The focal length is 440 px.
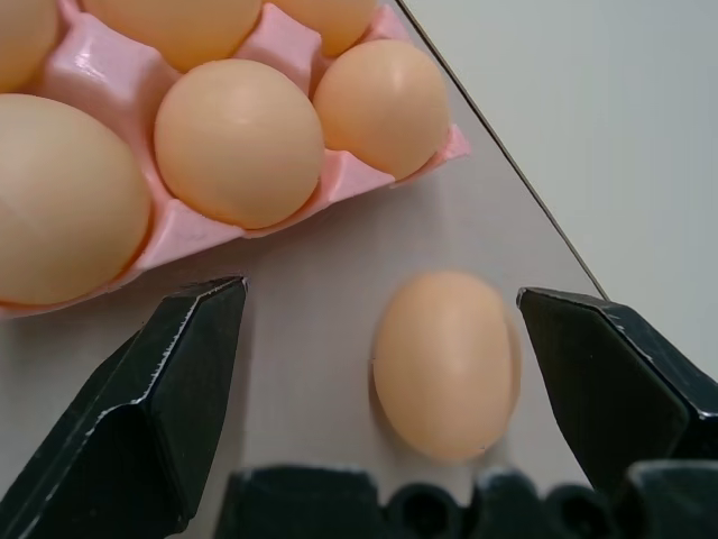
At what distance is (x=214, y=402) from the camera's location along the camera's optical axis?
7.5 cm

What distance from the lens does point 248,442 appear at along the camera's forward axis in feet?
0.326

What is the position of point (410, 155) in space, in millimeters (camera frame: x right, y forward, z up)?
(15, 121, 31)

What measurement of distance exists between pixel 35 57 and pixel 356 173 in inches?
2.82

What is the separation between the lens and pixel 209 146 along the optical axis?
0.089 metres

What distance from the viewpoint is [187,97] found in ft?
0.302

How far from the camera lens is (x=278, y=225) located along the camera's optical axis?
0.349 ft

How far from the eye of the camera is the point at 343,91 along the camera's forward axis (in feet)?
0.373

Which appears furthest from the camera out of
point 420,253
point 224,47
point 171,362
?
point 420,253

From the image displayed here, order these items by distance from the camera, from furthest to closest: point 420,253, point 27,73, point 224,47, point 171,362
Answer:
point 420,253 > point 224,47 > point 27,73 > point 171,362

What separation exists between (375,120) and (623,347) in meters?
0.078

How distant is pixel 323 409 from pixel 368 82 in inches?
3.28

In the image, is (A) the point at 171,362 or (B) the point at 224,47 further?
(B) the point at 224,47

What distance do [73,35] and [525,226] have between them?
0.150 metres

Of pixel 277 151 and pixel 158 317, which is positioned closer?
pixel 158 317

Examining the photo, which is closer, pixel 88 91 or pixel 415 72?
pixel 88 91

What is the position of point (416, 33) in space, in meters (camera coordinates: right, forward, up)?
(0.026, 0.182, 0.097)

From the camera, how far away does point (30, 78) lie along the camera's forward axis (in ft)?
0.286

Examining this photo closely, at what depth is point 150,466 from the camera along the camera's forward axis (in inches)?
2.34

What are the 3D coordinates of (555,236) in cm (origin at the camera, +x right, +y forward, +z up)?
(7.9, 17.3, 1.3)

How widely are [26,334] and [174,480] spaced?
0.056m

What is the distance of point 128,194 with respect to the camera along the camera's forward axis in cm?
8.2

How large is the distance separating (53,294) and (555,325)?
0.306ft
